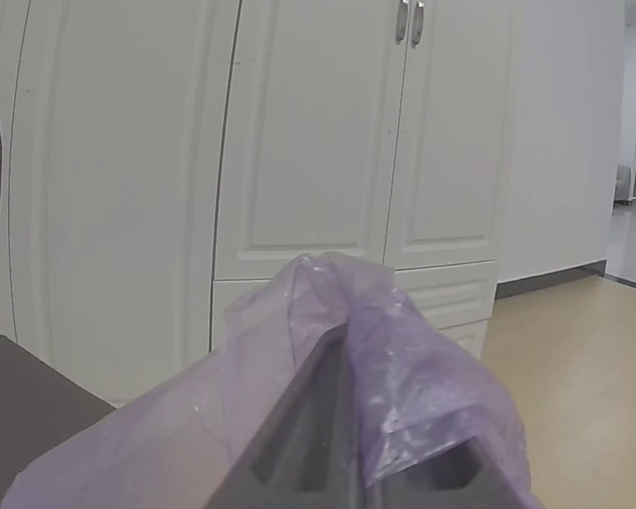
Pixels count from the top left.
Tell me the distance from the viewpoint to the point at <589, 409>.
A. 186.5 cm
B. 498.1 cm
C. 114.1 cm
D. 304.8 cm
C.
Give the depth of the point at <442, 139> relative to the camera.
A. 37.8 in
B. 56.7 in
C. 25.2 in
A.
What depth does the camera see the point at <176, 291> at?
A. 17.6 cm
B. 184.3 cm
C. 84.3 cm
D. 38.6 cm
C.
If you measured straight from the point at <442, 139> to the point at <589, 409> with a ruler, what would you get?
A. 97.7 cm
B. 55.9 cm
A.
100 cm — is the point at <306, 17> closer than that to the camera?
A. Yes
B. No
A.
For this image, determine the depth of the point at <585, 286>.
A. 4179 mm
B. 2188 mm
B.
